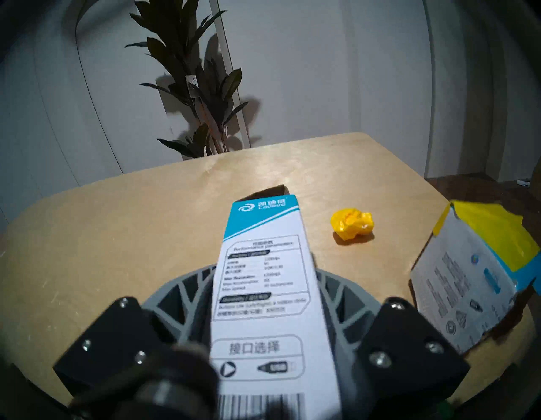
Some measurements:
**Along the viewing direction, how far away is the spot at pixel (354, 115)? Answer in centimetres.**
138.8 centimetres.

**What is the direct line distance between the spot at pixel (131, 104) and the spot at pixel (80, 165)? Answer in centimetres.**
76.4 centimetres.

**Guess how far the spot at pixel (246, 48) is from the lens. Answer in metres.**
1.272 metres.

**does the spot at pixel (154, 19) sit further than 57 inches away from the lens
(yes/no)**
No.

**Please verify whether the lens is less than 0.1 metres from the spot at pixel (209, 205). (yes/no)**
No.

